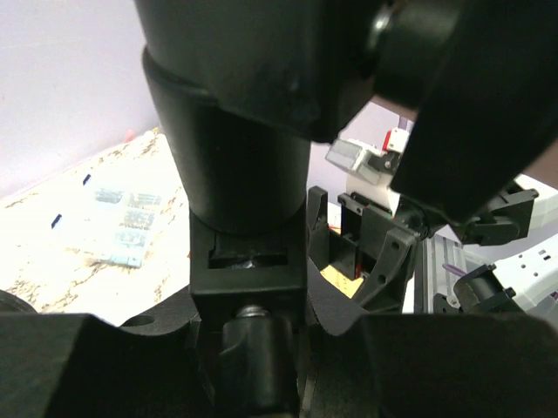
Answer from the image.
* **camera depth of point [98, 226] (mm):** 537
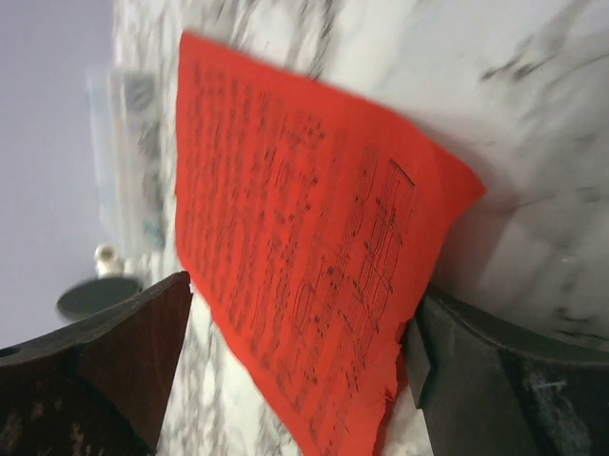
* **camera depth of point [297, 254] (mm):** 209
